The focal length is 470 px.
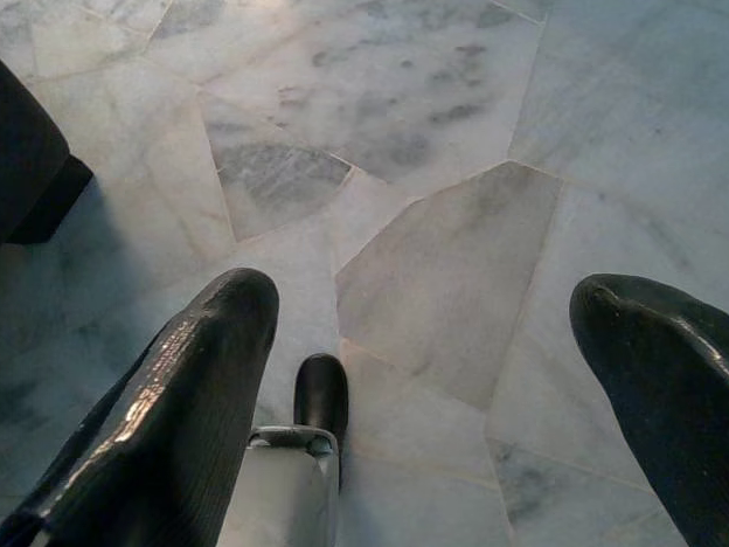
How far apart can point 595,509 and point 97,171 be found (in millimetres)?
839

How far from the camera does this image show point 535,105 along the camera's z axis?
0.692m

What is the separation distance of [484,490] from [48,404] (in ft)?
1.969

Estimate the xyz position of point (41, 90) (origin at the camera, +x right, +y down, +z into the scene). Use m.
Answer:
(-0.504, -0.285, 0.726)

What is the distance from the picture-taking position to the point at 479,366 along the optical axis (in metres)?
0.632

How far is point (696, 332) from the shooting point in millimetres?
67

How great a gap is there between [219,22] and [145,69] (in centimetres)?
13.5

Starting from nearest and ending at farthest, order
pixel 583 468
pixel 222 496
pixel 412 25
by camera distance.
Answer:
1. pixel 222 496
2. pixel 583 468
3. pixel 412 25

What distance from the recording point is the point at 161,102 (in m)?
0.708

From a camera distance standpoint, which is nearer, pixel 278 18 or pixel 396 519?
pixel 396 519

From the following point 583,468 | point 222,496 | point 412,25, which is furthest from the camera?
point 412,25

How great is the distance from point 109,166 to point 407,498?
0.635 metres

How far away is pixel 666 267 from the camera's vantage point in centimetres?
65.0

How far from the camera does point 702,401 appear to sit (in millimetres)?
65

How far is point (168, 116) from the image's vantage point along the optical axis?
704 mm

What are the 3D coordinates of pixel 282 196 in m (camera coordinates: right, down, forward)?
(-0.118, -0.111, 0.677)

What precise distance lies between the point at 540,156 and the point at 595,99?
12.8 centimetres

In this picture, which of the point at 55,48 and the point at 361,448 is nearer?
the point at 361,448

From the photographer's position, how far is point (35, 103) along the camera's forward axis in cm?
52.7

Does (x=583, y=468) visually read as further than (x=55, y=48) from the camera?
No

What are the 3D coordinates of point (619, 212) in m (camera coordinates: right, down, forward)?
(0.366, -0.088, 0.663)

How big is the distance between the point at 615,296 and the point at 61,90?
34.32 inches

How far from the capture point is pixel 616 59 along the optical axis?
70.4 cm
